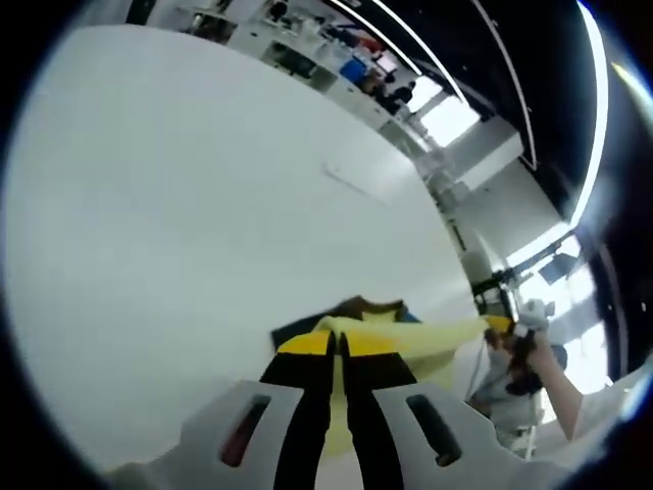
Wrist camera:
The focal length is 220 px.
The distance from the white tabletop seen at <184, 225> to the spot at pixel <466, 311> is 80 centimetres.
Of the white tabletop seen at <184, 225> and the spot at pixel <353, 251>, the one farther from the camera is the spot at pixel <353, 251>.
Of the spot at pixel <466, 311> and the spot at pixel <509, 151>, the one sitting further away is the spot at pixel <509, 151>.
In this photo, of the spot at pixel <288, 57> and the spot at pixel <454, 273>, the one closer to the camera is the spot at pixel <454, 273>.
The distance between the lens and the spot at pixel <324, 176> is 44 centimetres.
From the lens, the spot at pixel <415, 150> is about 295 centimetres away.
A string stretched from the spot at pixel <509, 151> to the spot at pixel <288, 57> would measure 438 centimetres.
